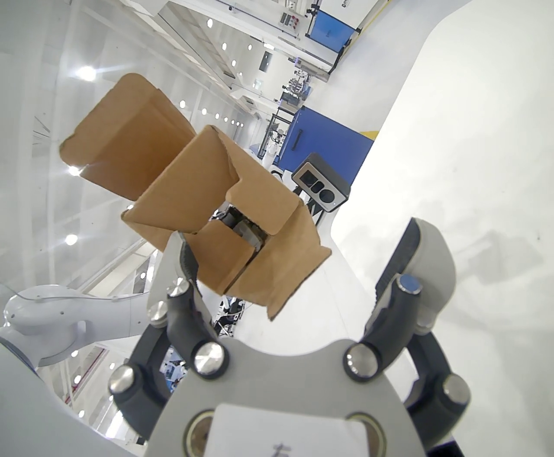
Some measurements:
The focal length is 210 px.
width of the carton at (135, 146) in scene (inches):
3
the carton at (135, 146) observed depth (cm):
14
